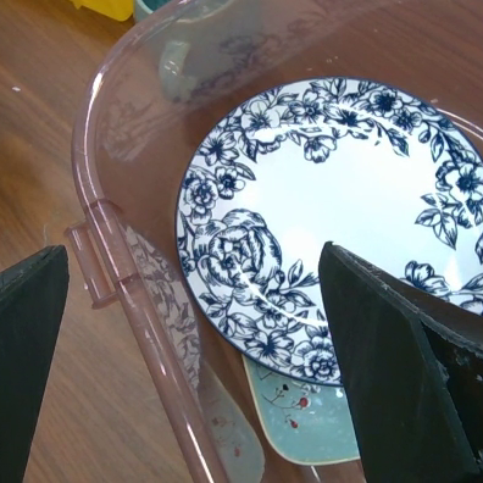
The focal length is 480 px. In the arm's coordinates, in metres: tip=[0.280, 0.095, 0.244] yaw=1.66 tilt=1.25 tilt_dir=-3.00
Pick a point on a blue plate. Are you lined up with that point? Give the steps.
Blue plate: at (345, 203)
Going straight down, the gripper lands at: (233, 325)
Gap right in the image: about 0.082 m
Gap up in the image: about 0.085 m
Image right, in the arm's axes = (cos(yaw), sin(yaw)) = (cos(1.66), sin(1.66)) = (-0.089, 0.996)
Image up, in the arm's axes = (-sin(yaw), cos(yaw)) = (-0.996, -0.089)
Move = gap right * image right + gap up * image up = 0.082 * (-0.089, 0.996) + 0.085 * (-0.996, -0.089) = (-0.092, 0.074) m
Target = tip + move = (0.280, 0.095) + (-0.092, 0.074) = (0.188, 0.169) m
Distance to move = sqrt((-0.092)^2 + 0.074^2) = 0.118 m
Lined up (within 0.02 m)? 0.118 >= 0.02, so no
